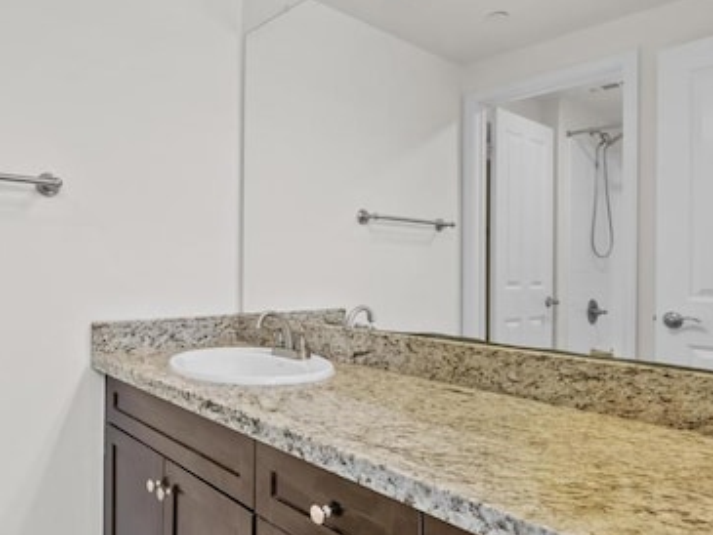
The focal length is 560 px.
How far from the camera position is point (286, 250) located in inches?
75.6

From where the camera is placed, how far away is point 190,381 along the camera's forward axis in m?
1.32

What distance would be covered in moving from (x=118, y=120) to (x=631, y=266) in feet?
4.85

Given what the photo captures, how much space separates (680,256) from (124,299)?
1.48 metres

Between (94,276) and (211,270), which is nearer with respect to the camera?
(94,276)

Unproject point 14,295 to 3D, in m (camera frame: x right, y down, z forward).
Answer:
(-0.99, 0.08, 1.48)

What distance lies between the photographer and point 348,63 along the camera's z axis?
1.76 metres

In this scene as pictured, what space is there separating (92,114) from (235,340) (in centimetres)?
92

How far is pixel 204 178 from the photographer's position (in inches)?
76.5

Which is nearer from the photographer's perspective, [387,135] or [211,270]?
[387,135]

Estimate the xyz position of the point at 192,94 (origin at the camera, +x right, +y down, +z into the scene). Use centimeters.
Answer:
(-59, -61, 191)

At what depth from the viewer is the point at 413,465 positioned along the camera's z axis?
0.82 meters

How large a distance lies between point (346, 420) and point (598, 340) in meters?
0.52

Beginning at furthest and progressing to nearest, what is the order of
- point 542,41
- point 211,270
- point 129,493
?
1. point 211,270
2. point 129,493
3. point 542,41

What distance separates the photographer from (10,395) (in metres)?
1.47

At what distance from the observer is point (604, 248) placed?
3.64 ft

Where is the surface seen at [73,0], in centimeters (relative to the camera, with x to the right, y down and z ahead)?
(-88, -82, 161)

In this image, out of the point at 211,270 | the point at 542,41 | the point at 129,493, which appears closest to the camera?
the point at 542,41

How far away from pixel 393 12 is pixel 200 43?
28.9 inches

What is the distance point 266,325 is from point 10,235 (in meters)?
0.85

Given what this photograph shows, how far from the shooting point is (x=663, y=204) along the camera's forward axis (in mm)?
1041

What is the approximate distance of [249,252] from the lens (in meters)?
2.02

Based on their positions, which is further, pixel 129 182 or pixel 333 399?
pixel 129 182
